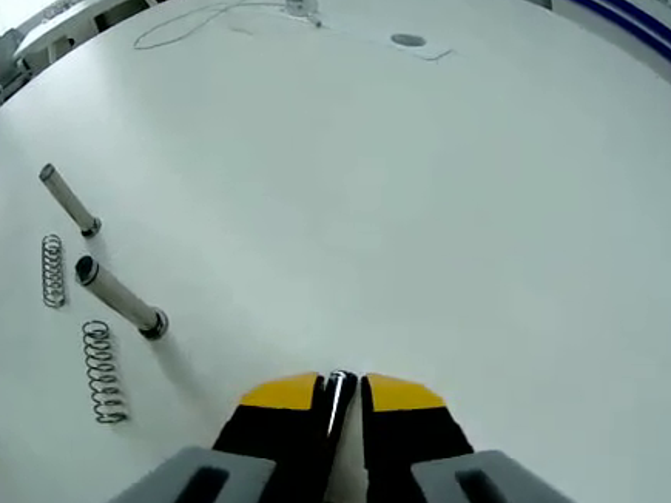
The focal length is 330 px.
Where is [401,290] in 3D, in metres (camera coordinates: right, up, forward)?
(0.031, -0.019, 0.150)

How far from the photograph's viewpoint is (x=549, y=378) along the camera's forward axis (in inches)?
4.76

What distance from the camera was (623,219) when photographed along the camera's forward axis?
16.5 cm

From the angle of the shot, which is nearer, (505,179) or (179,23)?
(505,179)

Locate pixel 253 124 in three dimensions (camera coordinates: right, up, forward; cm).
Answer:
(-6.1, 9.3, 22.1)

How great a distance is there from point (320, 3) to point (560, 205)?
448mm

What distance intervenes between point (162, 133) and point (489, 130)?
0.845 feet

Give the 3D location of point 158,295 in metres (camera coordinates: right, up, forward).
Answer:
(-0.092, -0.025, 0.151)

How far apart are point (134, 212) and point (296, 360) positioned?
141mm

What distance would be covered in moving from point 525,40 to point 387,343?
0.460m

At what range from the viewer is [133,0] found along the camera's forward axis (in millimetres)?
1574

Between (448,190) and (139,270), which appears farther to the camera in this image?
(448,190)

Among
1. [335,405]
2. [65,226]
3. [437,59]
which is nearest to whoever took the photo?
[335,405]

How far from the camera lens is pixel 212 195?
0.608 feet

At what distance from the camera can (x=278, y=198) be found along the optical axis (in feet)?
0.596

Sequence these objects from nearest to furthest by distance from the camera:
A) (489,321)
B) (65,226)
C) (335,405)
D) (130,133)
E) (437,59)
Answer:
(335,405) < (489,321) < (65,226) < (130,133) < (437,59)

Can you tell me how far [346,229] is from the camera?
16.9 cm

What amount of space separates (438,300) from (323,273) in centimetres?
5.6

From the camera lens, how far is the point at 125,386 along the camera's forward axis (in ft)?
0.409

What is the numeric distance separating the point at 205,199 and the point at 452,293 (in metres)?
0.148

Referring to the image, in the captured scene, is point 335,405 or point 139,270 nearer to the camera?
point 335,405

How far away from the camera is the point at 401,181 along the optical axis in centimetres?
18.6

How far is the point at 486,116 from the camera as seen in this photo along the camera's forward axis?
0.729ft
